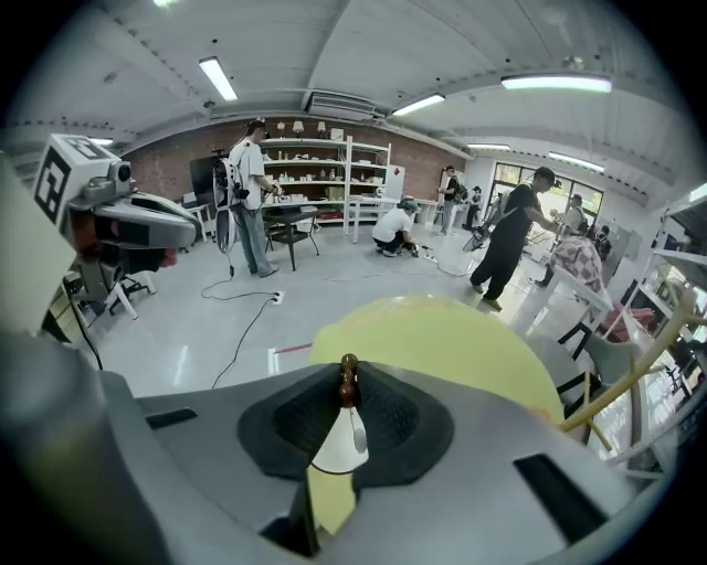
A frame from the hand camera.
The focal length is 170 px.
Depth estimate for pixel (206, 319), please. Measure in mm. It's roughly 1227 mm from the lens.
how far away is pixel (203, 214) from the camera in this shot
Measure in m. About 2.923 m.
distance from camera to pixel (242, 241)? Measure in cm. Looks like 169.0 cm.
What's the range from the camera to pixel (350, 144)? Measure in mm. Close to 2928 mm.
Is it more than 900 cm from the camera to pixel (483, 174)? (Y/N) N.
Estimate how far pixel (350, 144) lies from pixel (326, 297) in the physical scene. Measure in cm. ~325.7 cm
